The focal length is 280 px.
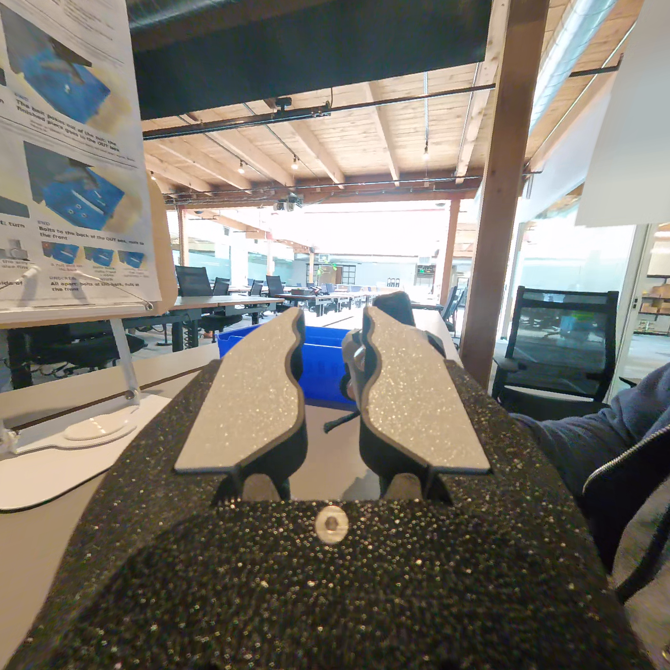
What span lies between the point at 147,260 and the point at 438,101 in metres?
4.741

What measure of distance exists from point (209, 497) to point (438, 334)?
55.43 inches

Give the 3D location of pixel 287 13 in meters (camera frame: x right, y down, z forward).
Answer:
(-0.345, -2.312, 2.023)

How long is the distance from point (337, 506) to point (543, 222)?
18.905 ft

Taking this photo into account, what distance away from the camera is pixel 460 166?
493.9 centimetres

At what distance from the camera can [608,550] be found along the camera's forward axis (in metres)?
0.268

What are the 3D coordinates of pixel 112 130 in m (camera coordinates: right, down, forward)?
(-0.313, -0.288, 0.396)

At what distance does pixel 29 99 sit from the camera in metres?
0.318

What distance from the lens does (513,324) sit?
5.070ft

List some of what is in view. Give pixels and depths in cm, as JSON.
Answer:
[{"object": "blue bin", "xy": [322, 362], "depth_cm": 48.9}, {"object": "white stand", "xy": [72, 453], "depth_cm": 31.5}, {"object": "wooden post", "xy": [500, 217], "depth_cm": 164.3}, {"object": "black chair", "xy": [558, 344], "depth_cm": 147.2}, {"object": "instruction sheet", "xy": [72, 163], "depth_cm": 35.6}]

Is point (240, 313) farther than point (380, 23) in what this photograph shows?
Yes

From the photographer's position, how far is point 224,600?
0.134 feet

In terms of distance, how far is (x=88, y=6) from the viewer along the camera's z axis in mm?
367

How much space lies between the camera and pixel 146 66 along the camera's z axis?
2461 mm

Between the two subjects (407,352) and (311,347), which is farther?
(311,347)

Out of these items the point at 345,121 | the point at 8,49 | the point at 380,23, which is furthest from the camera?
the point at 345,121

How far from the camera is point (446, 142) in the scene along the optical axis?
4688mm

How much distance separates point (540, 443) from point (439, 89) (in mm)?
4574
